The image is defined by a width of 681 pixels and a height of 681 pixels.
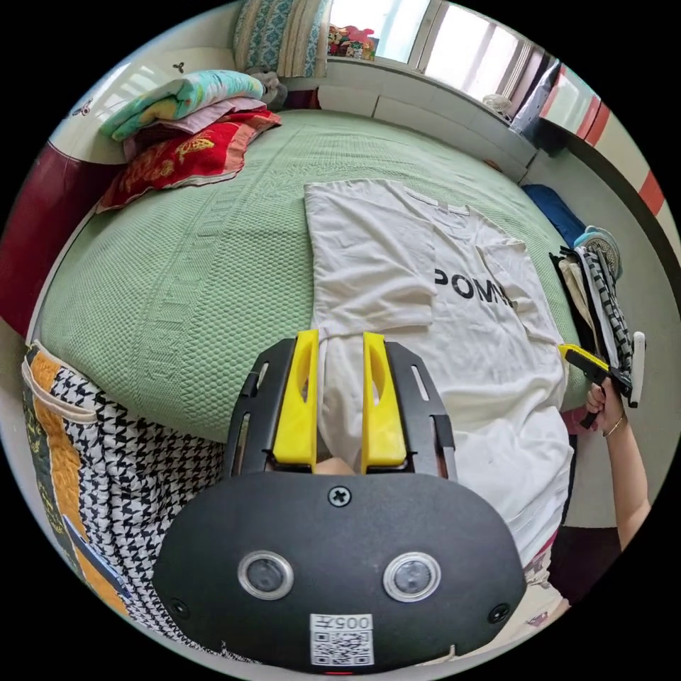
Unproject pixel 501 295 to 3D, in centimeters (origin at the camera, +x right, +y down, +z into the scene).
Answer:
(30.9, -9.8, 31.5)

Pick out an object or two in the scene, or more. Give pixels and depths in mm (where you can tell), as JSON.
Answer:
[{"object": "green bedspread", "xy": [213, 284], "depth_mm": 229}, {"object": "houndstooth cloth", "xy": [135, 468]}, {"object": "white t-shirt", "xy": [454, 333], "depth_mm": 269}]

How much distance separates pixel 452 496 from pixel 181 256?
1.279 ft

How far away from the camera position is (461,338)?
0.269 meters

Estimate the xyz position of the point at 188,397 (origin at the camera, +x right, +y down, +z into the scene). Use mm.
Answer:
(-185, 62, 187)

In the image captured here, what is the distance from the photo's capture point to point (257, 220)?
269 millimetres

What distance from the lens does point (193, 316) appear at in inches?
8.18

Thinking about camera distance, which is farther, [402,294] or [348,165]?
[348,165]

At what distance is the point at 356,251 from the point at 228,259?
0.607 feet

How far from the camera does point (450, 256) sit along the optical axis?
0.317 m

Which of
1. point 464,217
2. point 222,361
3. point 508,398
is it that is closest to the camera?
point 222,361

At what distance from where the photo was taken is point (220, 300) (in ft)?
0.734

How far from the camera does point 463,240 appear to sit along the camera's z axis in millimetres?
344

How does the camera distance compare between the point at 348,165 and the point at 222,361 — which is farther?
the point at 348,165

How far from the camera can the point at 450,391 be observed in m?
0.235

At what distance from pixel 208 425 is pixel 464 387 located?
1.093 ft

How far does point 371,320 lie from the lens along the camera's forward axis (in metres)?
0.245

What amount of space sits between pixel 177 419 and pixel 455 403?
0.363 m
